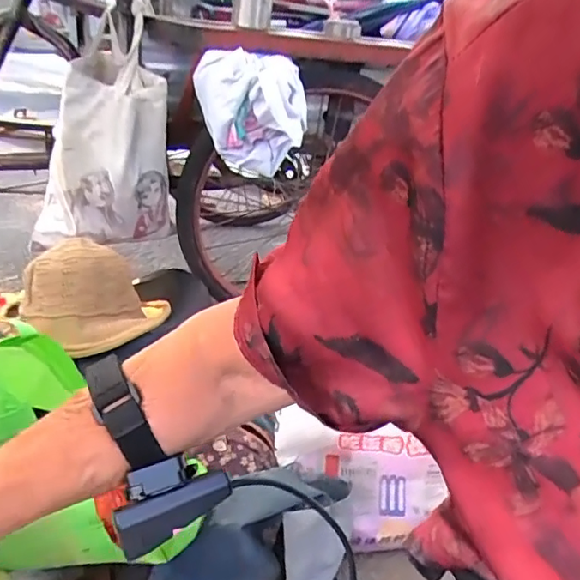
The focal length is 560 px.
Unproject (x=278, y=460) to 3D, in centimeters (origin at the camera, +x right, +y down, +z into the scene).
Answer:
(-1.6, 23.0, 75.8)

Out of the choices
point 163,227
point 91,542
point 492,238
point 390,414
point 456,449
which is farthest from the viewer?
point 163,227

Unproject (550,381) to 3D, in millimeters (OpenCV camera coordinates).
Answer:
(96, 34, 207)

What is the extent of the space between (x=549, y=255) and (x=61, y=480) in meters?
0.29

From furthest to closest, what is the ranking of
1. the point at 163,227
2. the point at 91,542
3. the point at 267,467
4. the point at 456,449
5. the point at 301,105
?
the point at 163,227, the point at 301,105, the point at 267,467, the point at 91,542, the point at 456,449

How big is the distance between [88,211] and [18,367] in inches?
19.74

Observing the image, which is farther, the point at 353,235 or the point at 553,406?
the point at 353,235

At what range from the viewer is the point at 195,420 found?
1.142 feet

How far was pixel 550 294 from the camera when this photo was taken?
19.5 cm

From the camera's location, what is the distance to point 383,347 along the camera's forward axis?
10.17 inches

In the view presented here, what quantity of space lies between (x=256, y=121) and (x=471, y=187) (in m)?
0.82

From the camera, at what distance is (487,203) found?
0.641 feet

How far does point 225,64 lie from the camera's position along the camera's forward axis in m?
0.96

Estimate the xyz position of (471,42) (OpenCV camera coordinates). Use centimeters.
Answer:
(6.1, -8.3, 18.8)

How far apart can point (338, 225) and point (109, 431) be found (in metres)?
0.19

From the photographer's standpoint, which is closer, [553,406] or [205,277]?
[553,406]

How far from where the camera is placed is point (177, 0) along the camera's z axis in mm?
1623

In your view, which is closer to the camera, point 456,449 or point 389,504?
point 456,449

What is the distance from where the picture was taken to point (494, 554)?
22.9 centimetres

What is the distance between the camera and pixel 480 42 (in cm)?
18.4

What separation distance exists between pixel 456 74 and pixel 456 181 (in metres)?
0.04

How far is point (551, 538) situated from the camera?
0.21 metres

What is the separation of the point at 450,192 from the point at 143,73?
972mm
